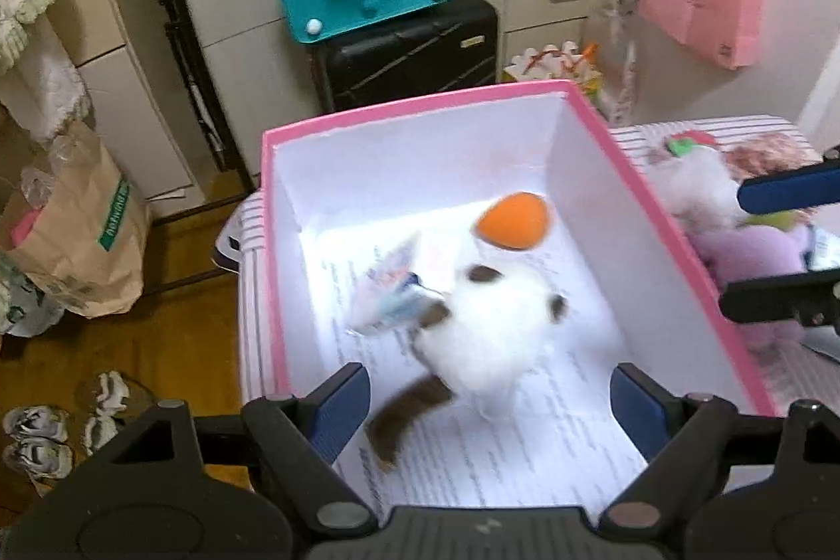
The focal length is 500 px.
After the wrist spins the camera 360 degrees about its viewing axis, where does the white plush located at (692,185) appear, left or right? -> Right
Should a gripper that must stay clear of the orange sponge egg located at (514,220) avoid moving left from the small white packet located at (386,291), as seen by the camera? -> No
Which direction, left or right, must x grow across the image so that the small white packet located at (386,291) gets a larger x than the white plush located at (692,185)? -> Left
